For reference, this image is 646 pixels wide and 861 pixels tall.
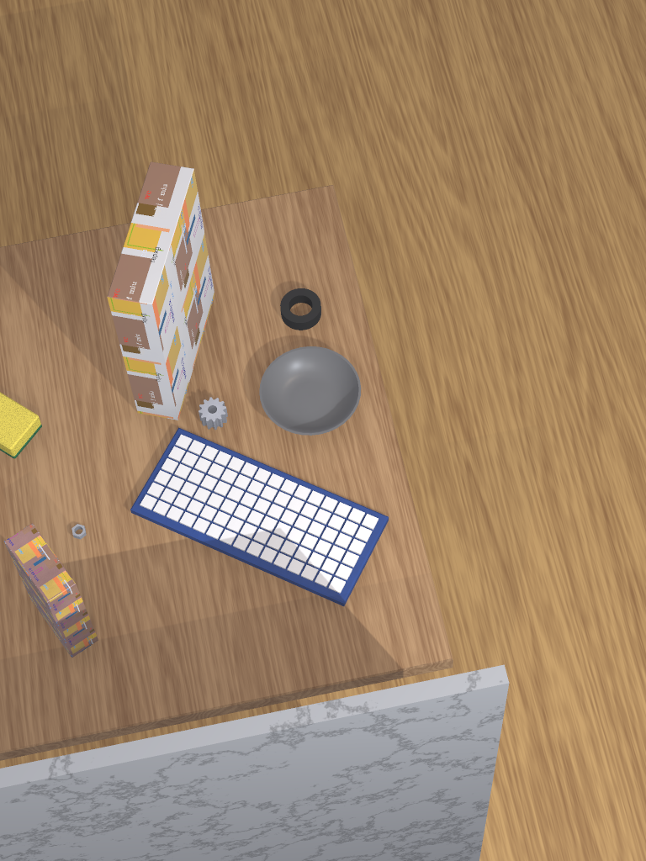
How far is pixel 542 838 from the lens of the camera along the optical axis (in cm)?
276.7

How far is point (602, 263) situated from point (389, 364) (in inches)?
17.22

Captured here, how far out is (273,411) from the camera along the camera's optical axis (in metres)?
2.34

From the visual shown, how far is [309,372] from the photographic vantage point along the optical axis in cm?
237.9

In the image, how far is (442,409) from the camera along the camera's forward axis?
312.1cm

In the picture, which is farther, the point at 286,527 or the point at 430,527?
the point at 430,527

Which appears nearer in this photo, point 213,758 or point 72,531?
point 213,758

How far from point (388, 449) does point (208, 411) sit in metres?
0.24

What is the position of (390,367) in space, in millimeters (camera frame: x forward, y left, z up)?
(3162, -119, 110)

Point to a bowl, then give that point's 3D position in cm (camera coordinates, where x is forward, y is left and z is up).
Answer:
(309, 390), at (236.8, 1.7, 5.2)

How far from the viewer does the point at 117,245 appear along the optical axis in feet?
8.17

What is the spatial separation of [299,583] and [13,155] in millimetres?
1477

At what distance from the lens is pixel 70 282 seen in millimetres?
2464

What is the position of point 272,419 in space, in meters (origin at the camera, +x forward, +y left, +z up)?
(2.321, 0.064, 0.015)

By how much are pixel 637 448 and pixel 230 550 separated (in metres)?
1.05

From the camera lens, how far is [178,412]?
2.35m

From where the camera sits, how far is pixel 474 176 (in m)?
3.35

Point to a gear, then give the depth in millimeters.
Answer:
(213,413), 2360 millimeters

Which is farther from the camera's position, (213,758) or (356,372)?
(356,372)
